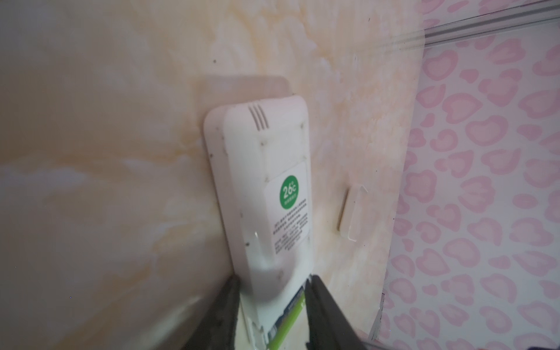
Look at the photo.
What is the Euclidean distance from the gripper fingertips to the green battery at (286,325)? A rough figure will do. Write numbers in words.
thirty-eight millimetres
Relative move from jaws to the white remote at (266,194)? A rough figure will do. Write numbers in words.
left two millimetres / up forty-seven millimetres / forward four millimetres
